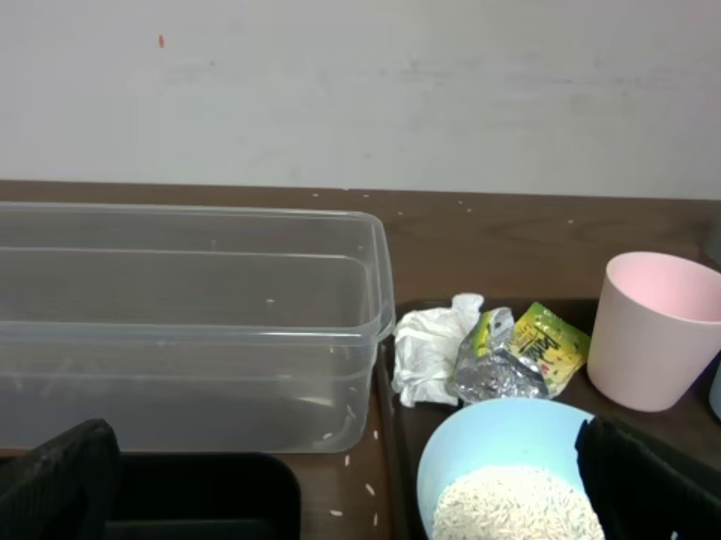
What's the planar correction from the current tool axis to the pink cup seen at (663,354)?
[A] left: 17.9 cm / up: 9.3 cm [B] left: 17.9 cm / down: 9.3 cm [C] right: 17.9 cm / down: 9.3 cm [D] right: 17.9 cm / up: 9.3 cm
[C]
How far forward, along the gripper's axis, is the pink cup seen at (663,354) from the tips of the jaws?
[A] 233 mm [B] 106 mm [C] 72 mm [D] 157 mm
[D]
